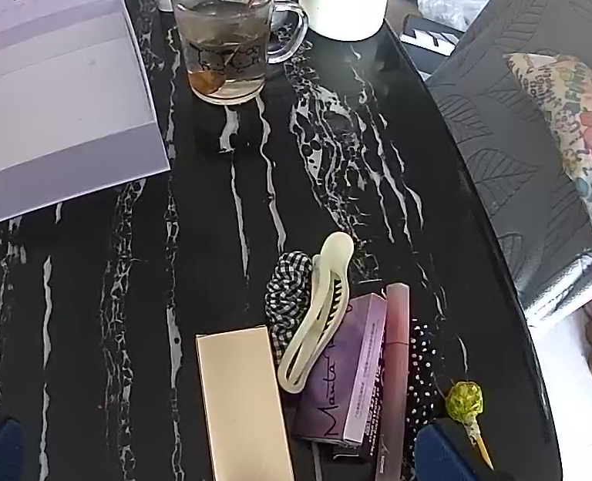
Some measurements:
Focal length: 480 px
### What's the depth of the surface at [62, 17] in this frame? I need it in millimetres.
428 mm

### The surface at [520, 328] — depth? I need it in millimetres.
343 mm

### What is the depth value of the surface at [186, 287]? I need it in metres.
0.335 m

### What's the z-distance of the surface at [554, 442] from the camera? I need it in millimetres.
298 mm

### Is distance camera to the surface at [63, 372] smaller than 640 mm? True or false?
true

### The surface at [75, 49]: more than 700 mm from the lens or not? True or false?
false

